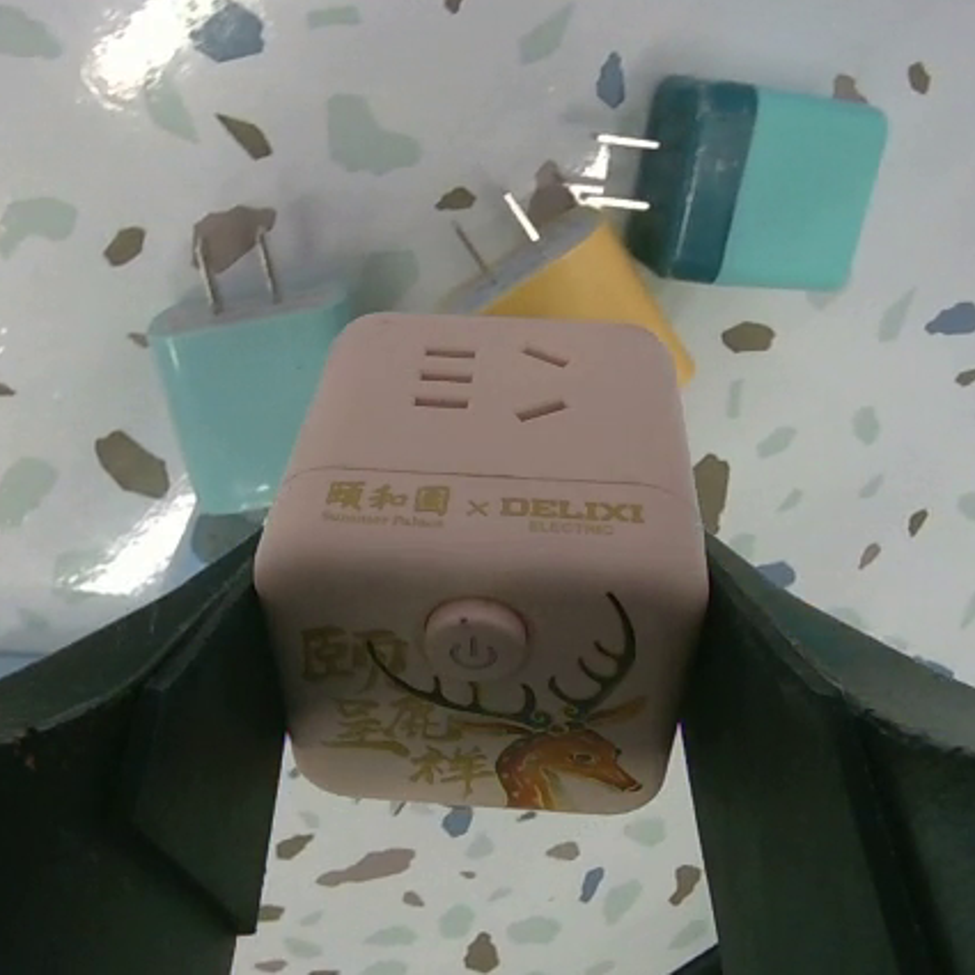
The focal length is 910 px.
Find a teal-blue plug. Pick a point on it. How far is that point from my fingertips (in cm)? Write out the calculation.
Where the fingertips would meet: at (484, 547), depth ≈ 14.9 cm
Teal-blue plug: at (758, 177), depth ≈ 18.5 cm
Forward = object depth - fingertip depth = 18.5 - 14.9 = 3.6 cm
Right of the fingertips ≈ 5.6 cm
Down from the fingertips ≈ -7.2 cm
Total distance = √(forward² + right² + down²) = √(3.6² + 5.6² + (-7.2)²) = 9.8 cm
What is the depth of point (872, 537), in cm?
26.2
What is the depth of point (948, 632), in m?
0.28
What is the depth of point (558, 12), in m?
0.19
